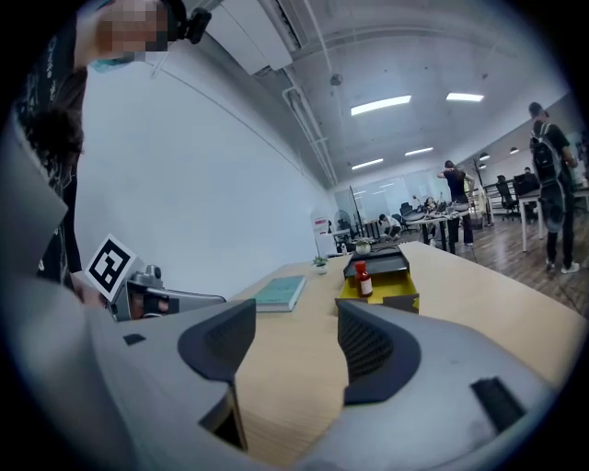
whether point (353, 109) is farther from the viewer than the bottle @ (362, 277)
Yep
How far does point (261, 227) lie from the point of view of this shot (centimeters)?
I'd estimate 111.7 centimeters.
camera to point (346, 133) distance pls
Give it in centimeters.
Approximately 376.8 centimeters.
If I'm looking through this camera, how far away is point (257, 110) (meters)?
Maybe 1.538 meters.
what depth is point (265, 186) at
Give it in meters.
About 1.330 meters from the camera.
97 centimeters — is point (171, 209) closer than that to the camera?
Yep
